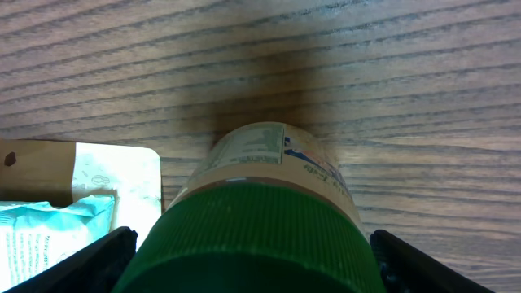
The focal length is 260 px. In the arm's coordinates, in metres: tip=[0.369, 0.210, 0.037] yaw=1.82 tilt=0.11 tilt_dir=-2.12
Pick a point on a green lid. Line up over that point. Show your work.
Green lid: at (252, 237)
Going straight down, the gripper lands at: (264, 184)
Error right in the picture ≈ 0.001 m
Error up in the picture ≈ 0.028 m (as if seen from straight overhead; perspective puts the point's pixel below the landing spot)
Picture right, in the arm's axes = (cos(yaw), sin(yaw)) = (cos(1.82), sin(1.82)) = (-0.247, 0.969)
Picture up, in the arm's axes = (-sin(yaw), cos(yaw)) = (-0.969, -0.247)
Move = error right × picture right + error up × picture up = 0.001 × (-0.247, 0.969) + 0.028 × (-0.969, -0.247) = (-0.027, -0.006) m
Goal = tip + move = (0.369, 0.210) + (-0.027, -0.006) = (0.342, 0.204) m
Length of the move = √((-0.027)² + (-0.006)²) = 0.028 m
Lined up already (within 0.02 m)? 0.028 ≥ 0.02, so no
